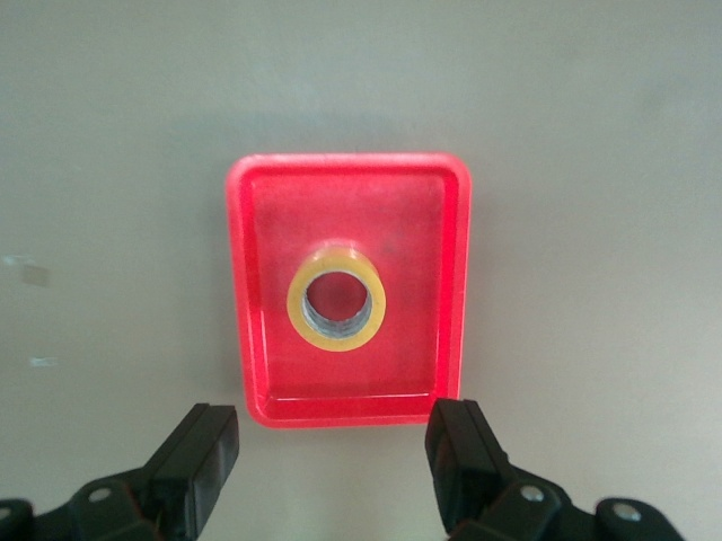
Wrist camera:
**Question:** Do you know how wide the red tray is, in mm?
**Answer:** 263 millimetres

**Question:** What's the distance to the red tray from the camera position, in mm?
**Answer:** 515 millimetres

